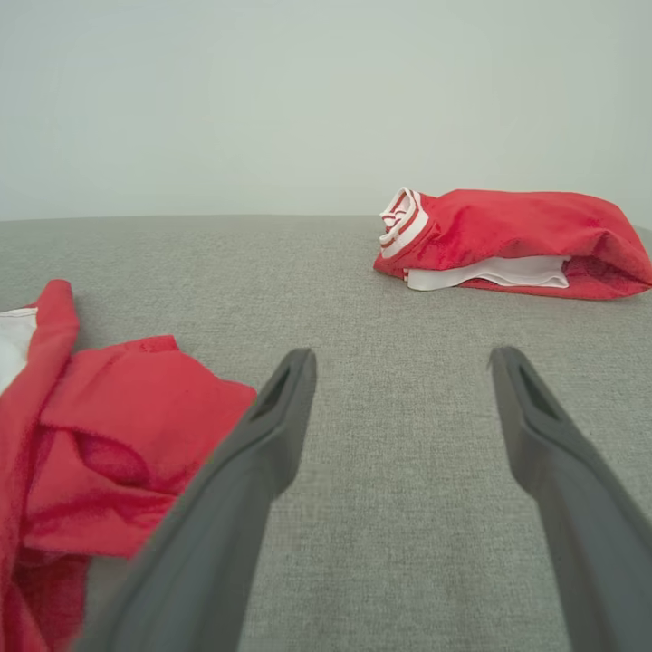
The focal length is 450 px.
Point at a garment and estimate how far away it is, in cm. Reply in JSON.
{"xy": [462, 229], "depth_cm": 32.1}
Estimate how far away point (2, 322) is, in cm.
27.1
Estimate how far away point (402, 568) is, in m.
0.18
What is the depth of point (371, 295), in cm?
32.6
